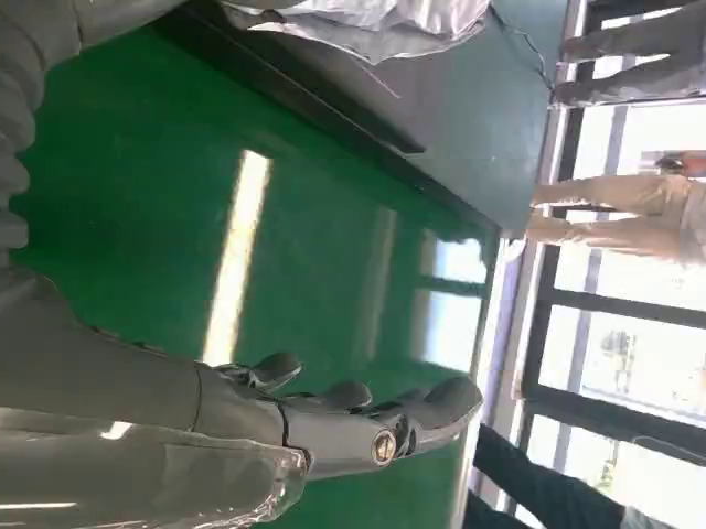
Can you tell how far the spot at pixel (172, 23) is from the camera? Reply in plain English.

As far as I can tell, the spot at pixel (172, 23) is 1.0 feet from the camera.

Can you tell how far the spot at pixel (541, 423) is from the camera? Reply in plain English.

As far as I can tell, the spot at pixel (541, 423) is 9.2 feet from the camera.

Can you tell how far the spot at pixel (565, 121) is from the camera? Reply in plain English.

As far as I can tell, the spot at pixel (565, 121) is 9.0 feet from the camera.

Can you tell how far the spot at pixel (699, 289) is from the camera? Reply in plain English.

As far as I can tell, the spot at pixel (699, 289) is 8.3 feet from the camera.

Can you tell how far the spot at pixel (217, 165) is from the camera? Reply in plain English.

As far as I can tell, the spot at pixel (217, 165) is 1.2 feet from the camera.

